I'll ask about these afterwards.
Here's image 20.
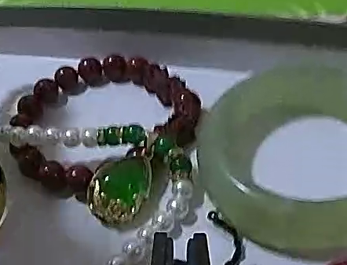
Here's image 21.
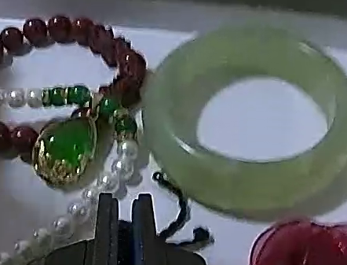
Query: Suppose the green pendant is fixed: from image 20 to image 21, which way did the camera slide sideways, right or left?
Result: right
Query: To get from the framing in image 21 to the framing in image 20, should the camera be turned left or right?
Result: left
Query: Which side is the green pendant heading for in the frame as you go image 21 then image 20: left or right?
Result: right
